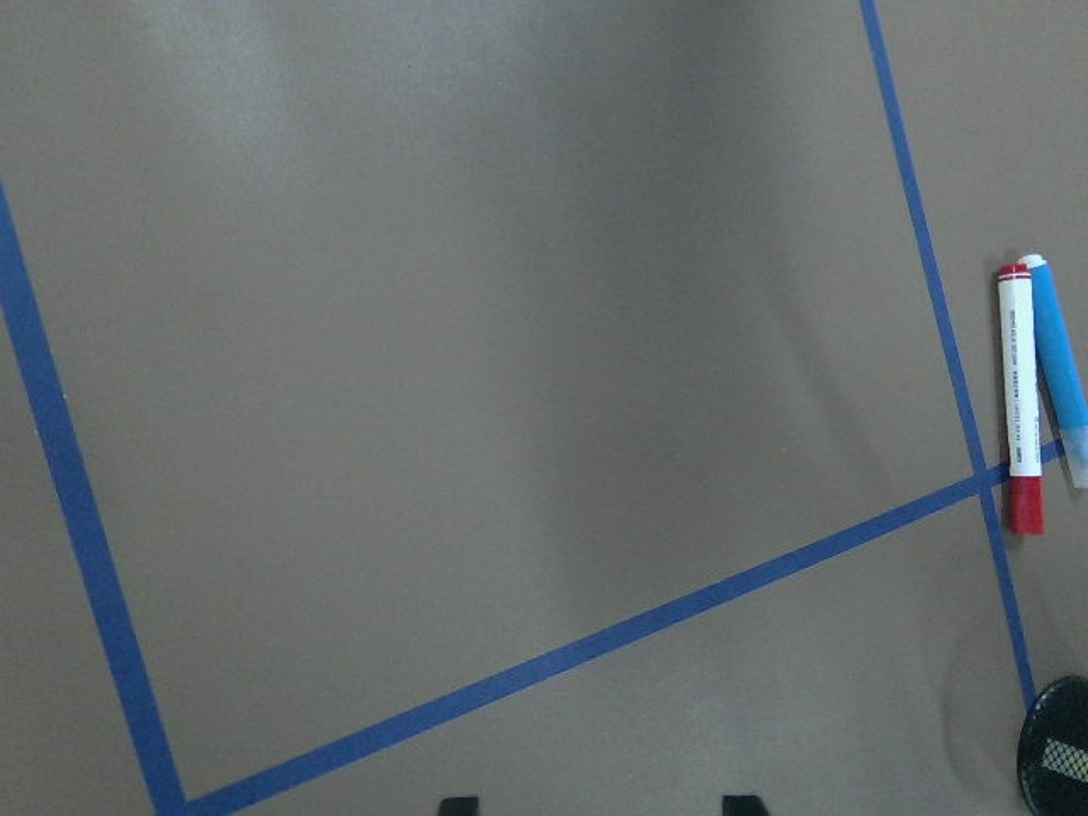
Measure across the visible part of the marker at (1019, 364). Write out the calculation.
Actual size ≈ 14.2 cm
Endpoints: (1014, 266), (1028, 534)
Size in the image = √((1028 − 1014)² + (534 − 266)²) = 268 px
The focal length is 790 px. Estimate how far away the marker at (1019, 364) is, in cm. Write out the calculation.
Depth = focal length × actual size ÷ size in the image = 790 × 14.2 ÷ 268 = 41.9 cm
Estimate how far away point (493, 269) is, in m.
0.318
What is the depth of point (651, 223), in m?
0.347
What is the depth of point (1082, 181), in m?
0.456
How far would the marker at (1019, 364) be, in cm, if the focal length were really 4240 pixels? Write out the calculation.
Depth = focal length × actual size ÷ size in the image = 4240 × 14.2 ÷ 268 = 224.7 cm
